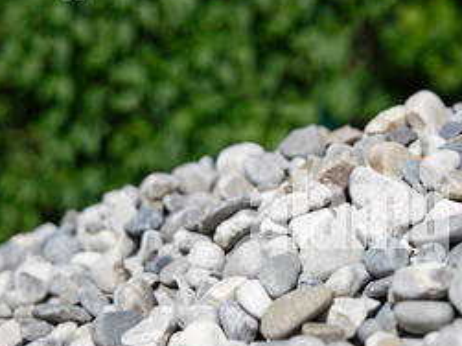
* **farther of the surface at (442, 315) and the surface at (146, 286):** the surface at (146, 286)
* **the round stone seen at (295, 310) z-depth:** 53.3 centimetres
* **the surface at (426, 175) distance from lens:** 59.4 centimetres
